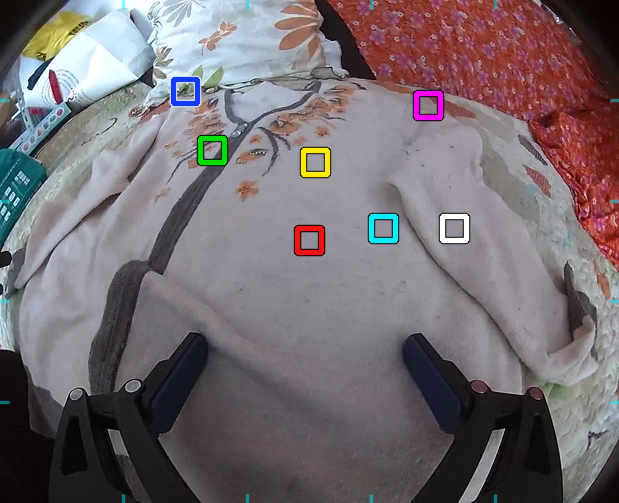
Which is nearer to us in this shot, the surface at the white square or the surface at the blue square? the surface at the white square
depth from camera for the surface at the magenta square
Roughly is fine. roughly 27 centimetres
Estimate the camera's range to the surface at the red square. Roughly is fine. roughly 13 centimetres
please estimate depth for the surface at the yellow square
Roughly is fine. roughly 17 centimetres
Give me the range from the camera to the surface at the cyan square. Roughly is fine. roughly 14 centimetres
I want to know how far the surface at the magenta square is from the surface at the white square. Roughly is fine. roughly 28 centimetres
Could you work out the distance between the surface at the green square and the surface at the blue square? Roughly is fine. roughly 33 centimetres
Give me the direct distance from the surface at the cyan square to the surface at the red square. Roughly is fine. roughly 5 centimetres
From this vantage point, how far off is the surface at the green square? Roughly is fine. roughly 20 centimetres
